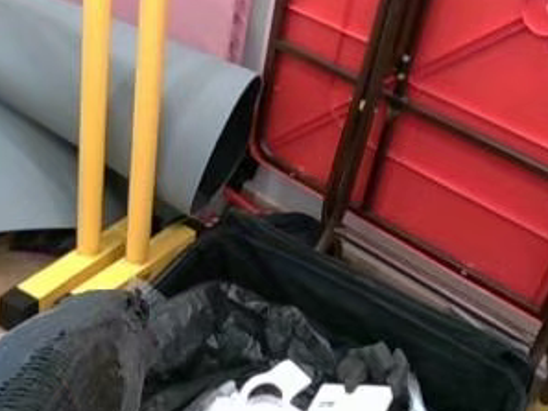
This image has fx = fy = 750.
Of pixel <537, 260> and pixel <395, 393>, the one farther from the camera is pixel <537, 260>.
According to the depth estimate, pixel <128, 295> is 9.8 centimetres from the camera.
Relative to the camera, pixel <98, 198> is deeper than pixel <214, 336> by 27.2 centimetres.
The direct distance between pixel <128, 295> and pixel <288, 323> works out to 90.3 centimetres.
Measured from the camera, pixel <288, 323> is 98.9 centimetres away.
